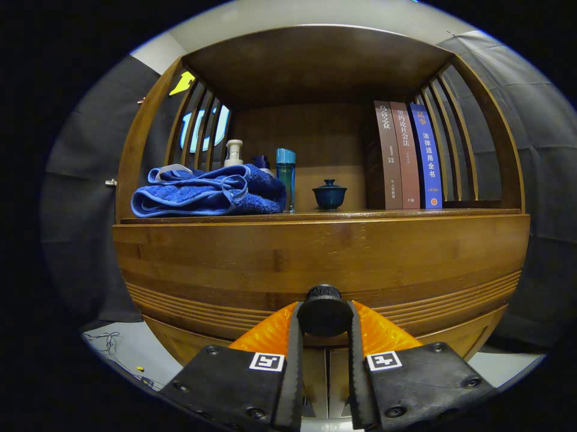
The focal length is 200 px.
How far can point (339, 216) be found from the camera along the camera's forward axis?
148mm

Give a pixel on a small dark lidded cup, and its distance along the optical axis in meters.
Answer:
(329, 194), 0.387 meters

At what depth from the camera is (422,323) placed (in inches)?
5.21

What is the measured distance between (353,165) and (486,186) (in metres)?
0.606

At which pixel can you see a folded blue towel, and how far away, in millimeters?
(208, 192), 186 millimeters

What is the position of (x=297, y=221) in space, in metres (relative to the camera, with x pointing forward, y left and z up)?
(0.152, -0.007, -0.004)

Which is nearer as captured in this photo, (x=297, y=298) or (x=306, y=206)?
(x=297, y=298)

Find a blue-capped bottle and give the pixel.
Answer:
(285, 179)

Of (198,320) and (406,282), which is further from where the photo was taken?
(198,320)

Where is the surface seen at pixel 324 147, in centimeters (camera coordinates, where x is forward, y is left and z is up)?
(50.1, -9.2, 21.6)

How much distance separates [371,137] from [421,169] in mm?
143

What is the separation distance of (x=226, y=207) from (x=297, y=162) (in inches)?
14.80

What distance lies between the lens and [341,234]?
0.468 feet

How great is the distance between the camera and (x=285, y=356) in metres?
0.069

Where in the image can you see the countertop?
[418,212]

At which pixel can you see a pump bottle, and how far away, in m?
[261, 162], 0.419 m

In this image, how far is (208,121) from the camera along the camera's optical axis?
0.405 m

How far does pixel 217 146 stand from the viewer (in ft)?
1.647

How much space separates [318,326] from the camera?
10.6cm

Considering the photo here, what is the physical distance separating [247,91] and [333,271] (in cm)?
54.2

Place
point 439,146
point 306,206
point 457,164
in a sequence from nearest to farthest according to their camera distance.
1. point 457,164
2. point 439,146
3. point 306,206

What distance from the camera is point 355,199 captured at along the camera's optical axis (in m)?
0.494

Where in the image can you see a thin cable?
[109,345]
